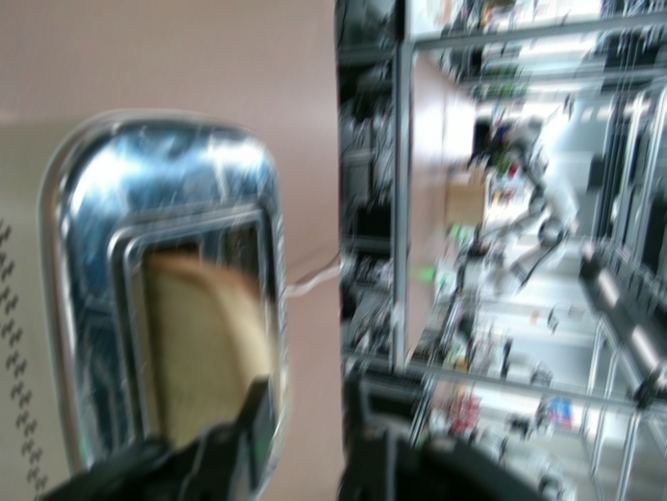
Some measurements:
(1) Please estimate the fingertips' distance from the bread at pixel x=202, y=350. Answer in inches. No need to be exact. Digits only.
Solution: 2
